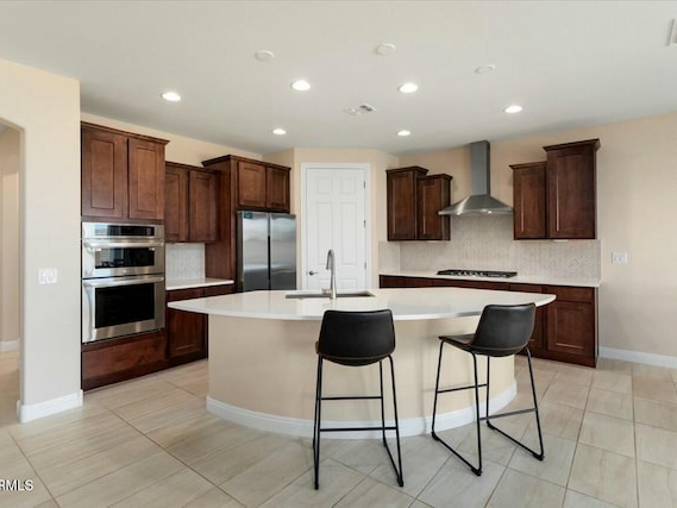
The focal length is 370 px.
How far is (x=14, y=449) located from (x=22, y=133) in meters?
2.30

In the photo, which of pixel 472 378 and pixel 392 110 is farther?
pixel 392 110

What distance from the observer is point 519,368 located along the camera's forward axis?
405cm

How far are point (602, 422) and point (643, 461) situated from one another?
50 cm

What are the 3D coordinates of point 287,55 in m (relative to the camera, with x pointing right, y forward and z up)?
(-0.38, 2.74, 1.47)

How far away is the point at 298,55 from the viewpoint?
2741 mm

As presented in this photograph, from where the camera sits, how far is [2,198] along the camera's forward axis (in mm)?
4598

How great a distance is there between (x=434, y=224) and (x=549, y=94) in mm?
2249

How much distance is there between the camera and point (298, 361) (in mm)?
2615

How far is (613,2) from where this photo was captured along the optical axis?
2224 millimetres

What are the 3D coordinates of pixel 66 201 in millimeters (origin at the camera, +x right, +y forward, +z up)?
(-2252, 3011, 433)

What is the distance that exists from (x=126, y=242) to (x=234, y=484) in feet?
8.14

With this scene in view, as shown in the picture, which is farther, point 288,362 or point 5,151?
point 5,151

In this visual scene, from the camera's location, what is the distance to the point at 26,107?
280 centimetres

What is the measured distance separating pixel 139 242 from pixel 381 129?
2.99 metres

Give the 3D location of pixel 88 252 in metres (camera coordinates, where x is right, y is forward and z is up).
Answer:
(-2.24, 3.27, 0.01)

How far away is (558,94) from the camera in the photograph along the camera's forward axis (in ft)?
11.6

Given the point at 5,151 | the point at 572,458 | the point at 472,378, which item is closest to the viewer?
the point at 572,458

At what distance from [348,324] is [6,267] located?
194 inches

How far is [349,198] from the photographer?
5431 mm

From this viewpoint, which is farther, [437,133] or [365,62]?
[437,133]

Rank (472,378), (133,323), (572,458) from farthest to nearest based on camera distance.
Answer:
1. (133,323)
2. (472,378)
3. (572,458)

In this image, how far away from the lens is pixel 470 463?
2.29 m
